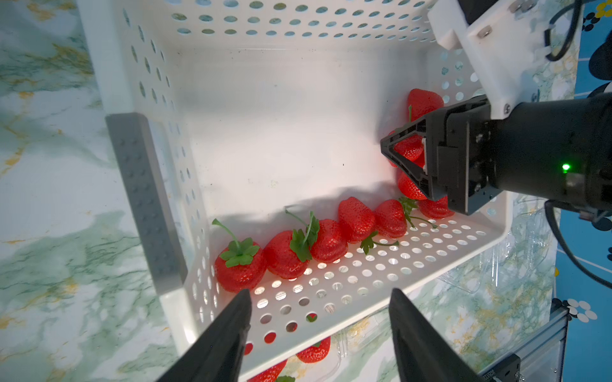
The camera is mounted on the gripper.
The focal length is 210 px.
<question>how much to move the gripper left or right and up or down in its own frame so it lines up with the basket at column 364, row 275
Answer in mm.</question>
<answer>right 43 / down 67</answer>
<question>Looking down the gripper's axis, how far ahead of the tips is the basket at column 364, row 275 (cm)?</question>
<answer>7.0</answer>
